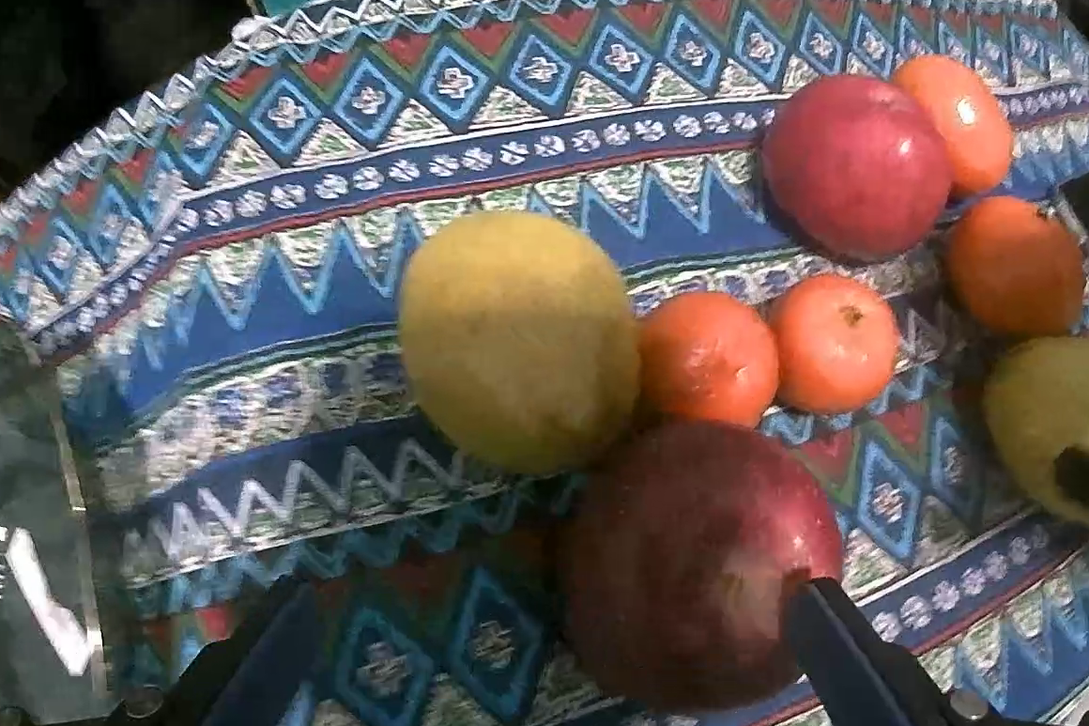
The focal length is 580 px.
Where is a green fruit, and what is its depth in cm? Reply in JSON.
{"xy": [517, 322], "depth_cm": 12.7}
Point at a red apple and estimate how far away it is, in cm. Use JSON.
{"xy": [689, 543], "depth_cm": 11.2}
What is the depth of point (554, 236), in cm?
13.8
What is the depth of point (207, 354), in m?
0.167
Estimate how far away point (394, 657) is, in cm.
15.2
